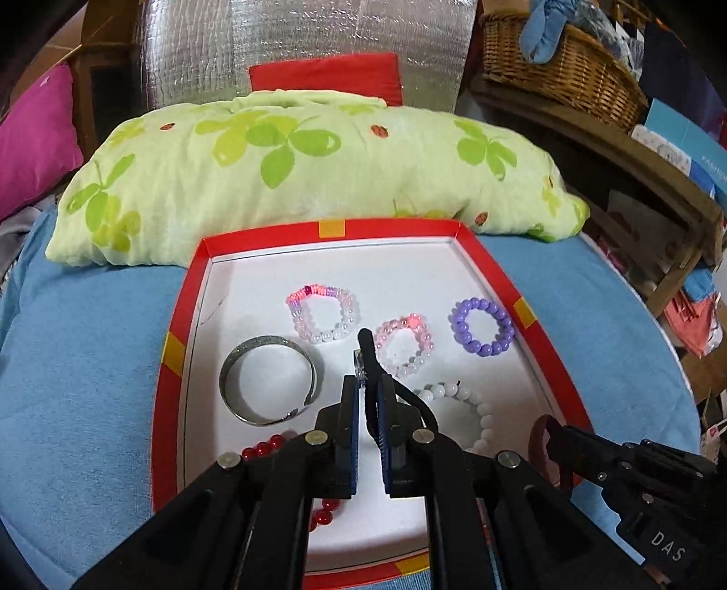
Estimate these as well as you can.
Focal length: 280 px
**Please tell me the depth of pixel x=210, y=138 as seen from the camera.
1) 0.37 meters 2) 0.11 meters 3) 0.20 meters**
3

**Distance from pixel x=456, y=149 to pixel x=522, y=418?
1) 0.50 meters 2) 0.26 meters**
2

**Pick the farther one: pixel x=309, y=420 or pixel x=364, y=97.
1) pixel x=364, y=97 2) pixel x=309, y=420**
1

**Report the depth value at pixel x=470, y=253.
1) 0.54 meters 2) 0.27 meters 3) 1.11 meters**
2

**Which one is more distant from the lens: pixel x=522, y=418 or pixel x=471, y=294?
1) pixel x=471, y=294 2) pixel x=522, y=418**
1

**depth of pixel x=456, y=149
1) 0.53 meters 2) 0.12 meters 3) 1.14 meters 4) 0.25 meters**
4

